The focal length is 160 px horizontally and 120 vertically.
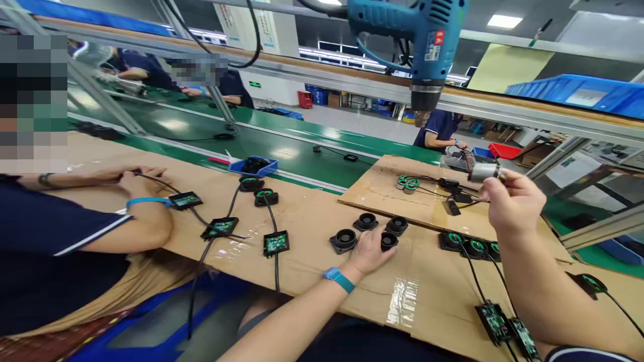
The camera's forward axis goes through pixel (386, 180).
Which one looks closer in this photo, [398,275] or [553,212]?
[398,275]

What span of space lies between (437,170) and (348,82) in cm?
68.4

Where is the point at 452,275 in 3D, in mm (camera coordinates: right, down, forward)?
(176, 336, 420)

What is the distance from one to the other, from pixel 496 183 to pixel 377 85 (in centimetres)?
41.2

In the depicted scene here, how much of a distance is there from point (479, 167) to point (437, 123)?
1071 millimetres

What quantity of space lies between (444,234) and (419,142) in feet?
3.284

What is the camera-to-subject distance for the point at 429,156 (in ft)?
4.046

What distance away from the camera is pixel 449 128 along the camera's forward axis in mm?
1221

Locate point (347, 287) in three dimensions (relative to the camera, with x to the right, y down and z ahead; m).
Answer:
(-0.085, 0.305, 0.341)

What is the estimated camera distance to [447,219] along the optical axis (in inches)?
22.34

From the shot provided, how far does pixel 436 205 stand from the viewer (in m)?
0.618

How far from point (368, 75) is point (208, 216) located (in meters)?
0.675

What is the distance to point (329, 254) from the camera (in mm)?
427

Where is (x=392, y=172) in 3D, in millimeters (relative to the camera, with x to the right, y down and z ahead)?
(30, -56, 795)

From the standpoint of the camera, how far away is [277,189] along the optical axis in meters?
0.617

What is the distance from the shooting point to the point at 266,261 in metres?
0.391

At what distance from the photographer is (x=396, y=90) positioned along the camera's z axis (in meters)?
0.405

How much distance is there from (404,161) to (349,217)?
0.560 meters

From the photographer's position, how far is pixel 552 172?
93.8 cm
